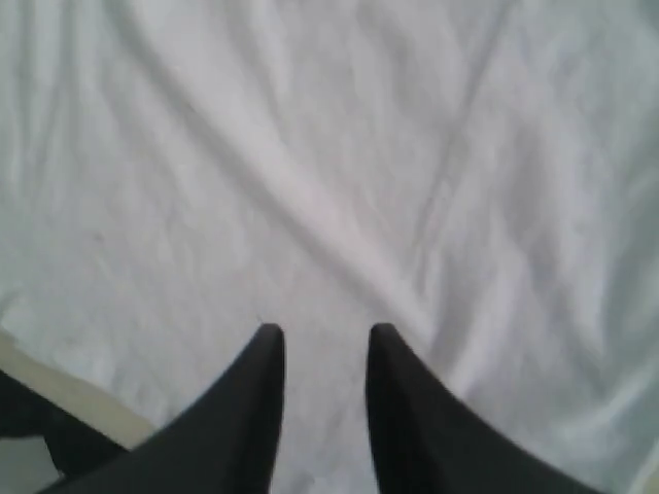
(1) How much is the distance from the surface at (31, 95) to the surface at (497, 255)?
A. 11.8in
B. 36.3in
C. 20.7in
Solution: A. 11.8in
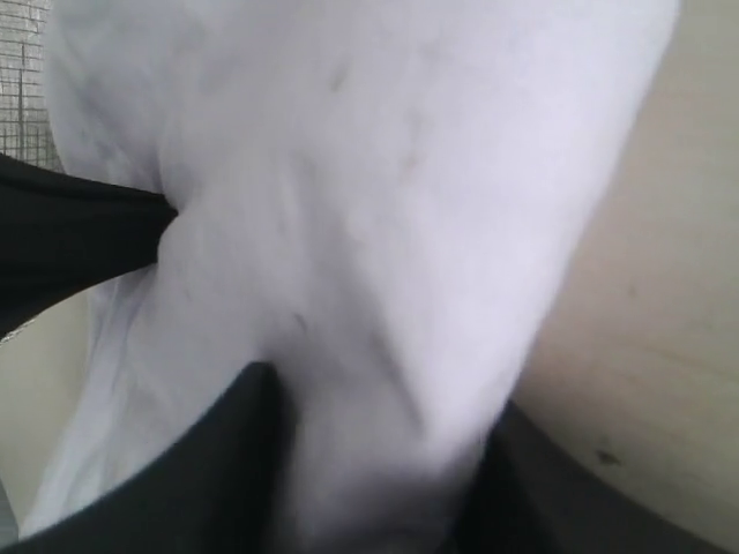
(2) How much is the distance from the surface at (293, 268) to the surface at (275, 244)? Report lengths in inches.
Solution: 0.3in
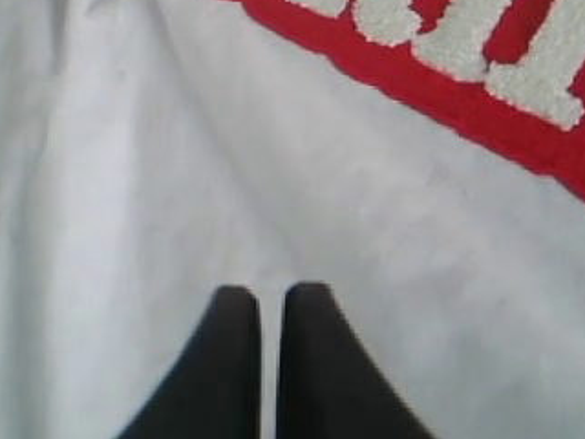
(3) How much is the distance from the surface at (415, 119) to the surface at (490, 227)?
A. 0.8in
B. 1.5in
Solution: B. 1.5in
